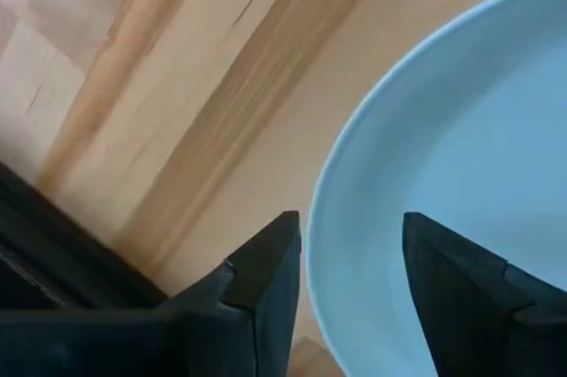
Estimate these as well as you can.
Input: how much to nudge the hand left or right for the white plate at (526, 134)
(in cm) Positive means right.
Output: 5.5
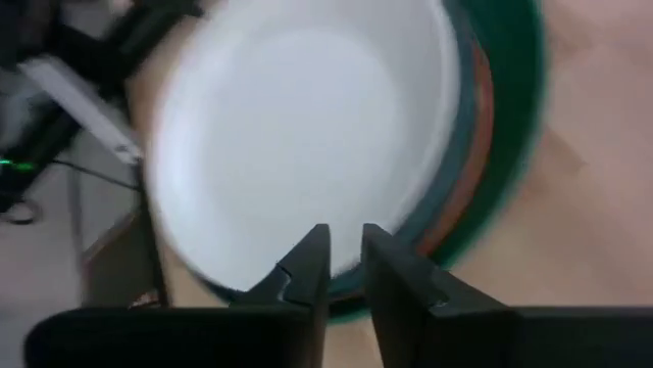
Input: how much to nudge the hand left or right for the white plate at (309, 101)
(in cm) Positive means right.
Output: -1.8
